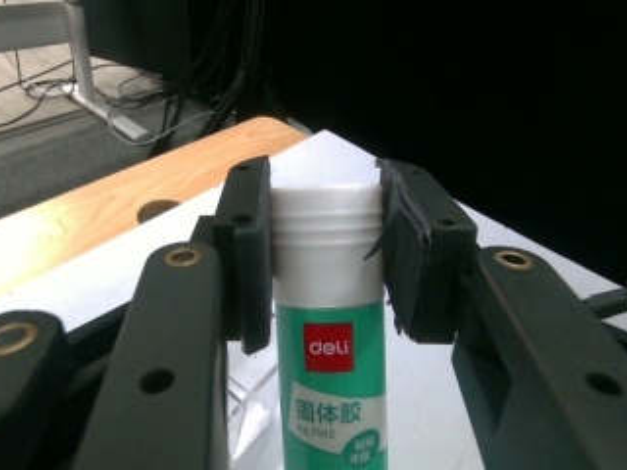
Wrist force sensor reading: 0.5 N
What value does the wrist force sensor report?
The wrist force sensor reports 0.5 N.

what is the distance from camera to the spot at (202, 51) minus the distance to the spot at (138, 271)
In cm, please. Round it. Just the number.
125

how far away is the spot at (214, 304) from the camera in this shot
In cm, please. Round it. Just the number.
7

How far away does the green glue stick at pixel (328, 324) sit from the point where this was shot, in cm? Round it. Just the number.
10

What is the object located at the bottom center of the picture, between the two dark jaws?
A glue stick

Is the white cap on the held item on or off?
The white cap is on.

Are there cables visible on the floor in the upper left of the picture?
Yes, there are cables visible on the floor in that area.

